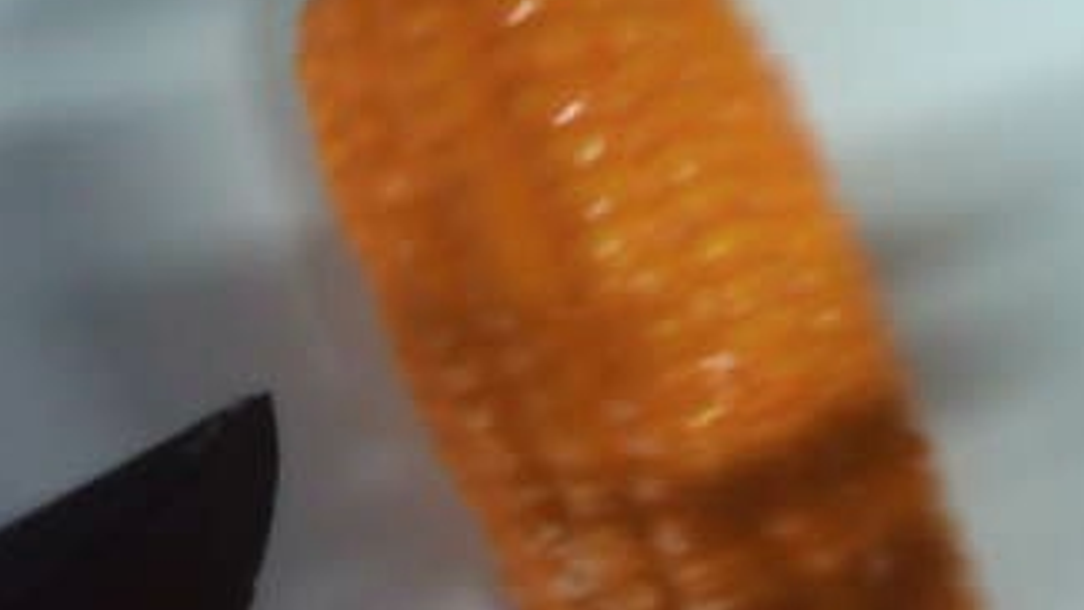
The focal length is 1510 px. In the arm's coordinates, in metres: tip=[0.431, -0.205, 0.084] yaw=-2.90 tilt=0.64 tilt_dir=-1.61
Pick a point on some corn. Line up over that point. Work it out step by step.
Corn: pixel (668, 398)
Spot straight below the gripper: (714, 454)
Offset right in the image ≈ -0.005 m
Offset up in the image ≈ 0.006 m
Image right, in the arm's axes = (cos(yaw), sin(yaw)) = (cos(-2.90), sin(-2.90)) = (-0.971, -0.239)
Image up, in the arm's axes = (-sin(yaw), cos(yaw)) = (0.239, -0.971)
Move = offset right × image right + offset up × image up = -0.005 × (-0.971, -0.239) + 0.006 × (0.239, -0.971) = (0.006, -0.005) m
Target = tip + move = (0.431, -0.205) + (0.006, -0.005) = (0.437, -0.210) m
Distance to move = √(0.006² + (-0.005)²) = 0.008 m
Already lined up (within 0.02 m)? 0.008 < 0.02, so yes
